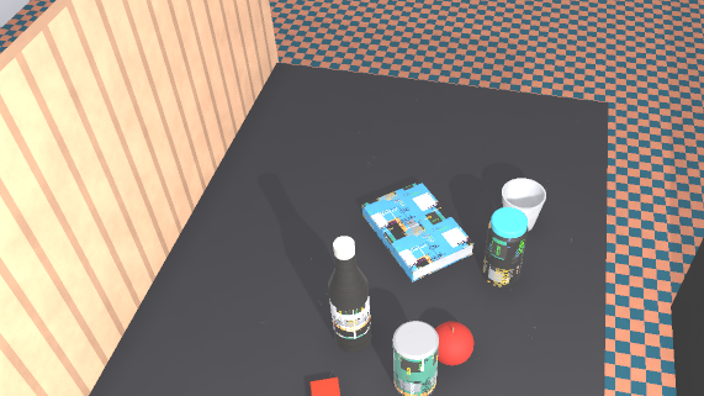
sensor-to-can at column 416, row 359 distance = 3 ft.
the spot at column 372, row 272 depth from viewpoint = 4 ft.
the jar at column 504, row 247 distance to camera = 4 ft.
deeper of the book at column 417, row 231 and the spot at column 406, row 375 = The book at column 417, row 231.
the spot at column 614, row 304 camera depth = 6 ft.
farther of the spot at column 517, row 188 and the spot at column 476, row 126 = The spot at column 476, row 126.
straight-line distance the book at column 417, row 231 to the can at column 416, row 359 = 1 ft.
